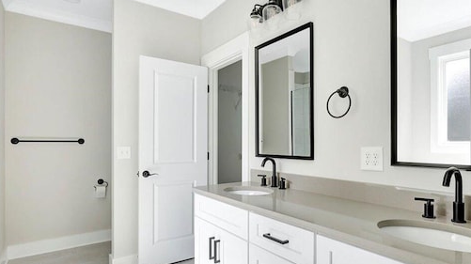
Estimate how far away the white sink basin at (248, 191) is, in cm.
213.1
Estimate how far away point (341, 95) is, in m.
1.632
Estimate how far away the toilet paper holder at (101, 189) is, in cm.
332.7
